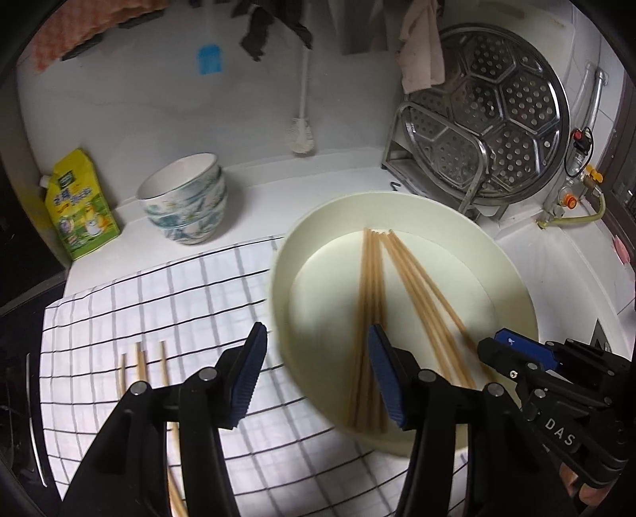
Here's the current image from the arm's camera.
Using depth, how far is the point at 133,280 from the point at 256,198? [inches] 9
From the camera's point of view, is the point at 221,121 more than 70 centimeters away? nope
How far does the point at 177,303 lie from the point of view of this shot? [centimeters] 25
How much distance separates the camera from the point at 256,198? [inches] 15
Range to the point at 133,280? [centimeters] 25
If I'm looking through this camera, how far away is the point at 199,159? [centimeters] 29
